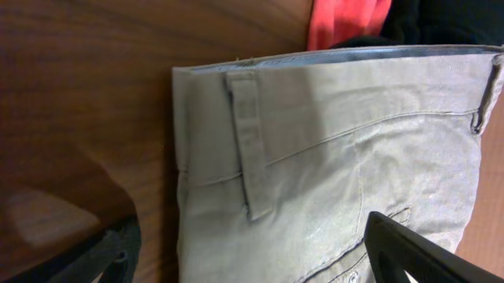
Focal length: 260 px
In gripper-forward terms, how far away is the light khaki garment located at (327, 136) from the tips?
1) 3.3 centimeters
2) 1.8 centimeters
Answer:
1) 3.3 centimeters
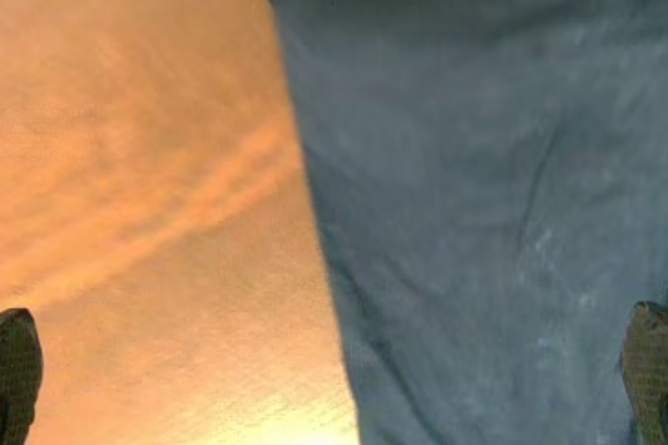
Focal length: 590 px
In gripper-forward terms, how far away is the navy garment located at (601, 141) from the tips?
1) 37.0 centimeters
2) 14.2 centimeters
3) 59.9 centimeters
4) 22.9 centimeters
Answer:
4) 22.9 centimeters
